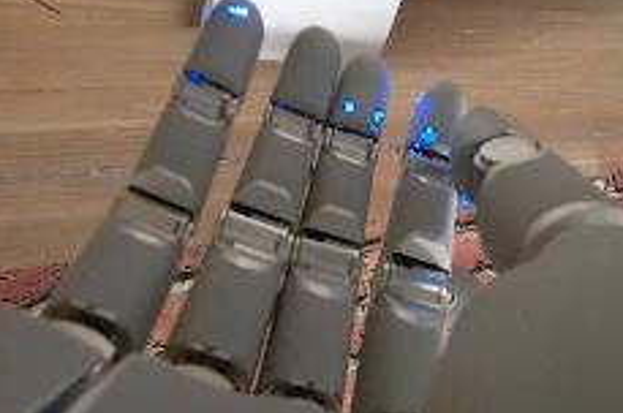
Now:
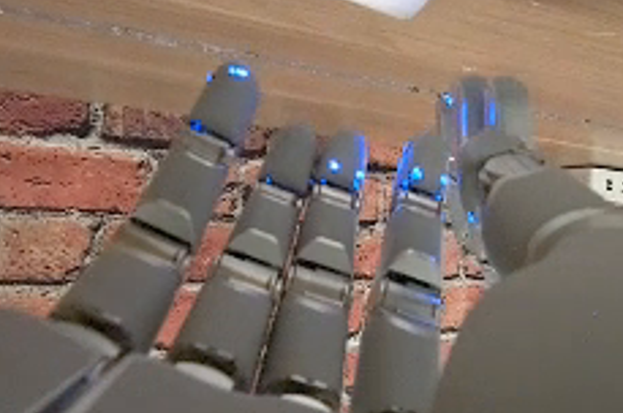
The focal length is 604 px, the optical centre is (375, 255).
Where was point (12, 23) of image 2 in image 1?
out of view
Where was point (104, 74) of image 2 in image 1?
[82, 227]
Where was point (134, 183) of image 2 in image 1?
hidden
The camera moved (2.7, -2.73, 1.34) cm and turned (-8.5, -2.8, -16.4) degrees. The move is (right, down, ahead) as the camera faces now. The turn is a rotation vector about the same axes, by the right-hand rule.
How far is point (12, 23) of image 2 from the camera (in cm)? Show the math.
In image 1: out of view, so can't triangulate
Estimated depth ≈ 39.7 cm
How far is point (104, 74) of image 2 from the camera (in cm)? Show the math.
In image 1: (82, 227)
Lens distortion: small, but non-square pixels can throw off triangulation
Estimated depth ≈ 52.0 cm
